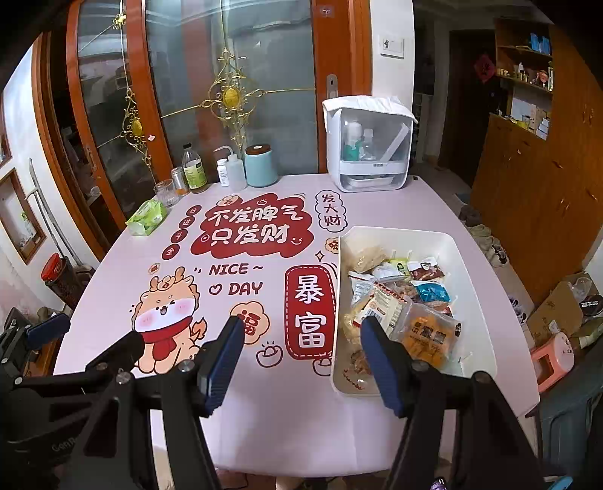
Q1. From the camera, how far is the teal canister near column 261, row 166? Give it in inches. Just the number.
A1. 27.7

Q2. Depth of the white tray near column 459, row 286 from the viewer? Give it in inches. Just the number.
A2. 13.7

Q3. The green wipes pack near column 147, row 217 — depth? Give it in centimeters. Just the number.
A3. 62.2

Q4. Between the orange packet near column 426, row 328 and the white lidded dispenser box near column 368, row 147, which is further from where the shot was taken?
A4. white lidded dispenser box

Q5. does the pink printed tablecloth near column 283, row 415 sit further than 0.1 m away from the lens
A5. yes

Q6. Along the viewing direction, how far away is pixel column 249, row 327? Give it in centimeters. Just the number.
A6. 38.6

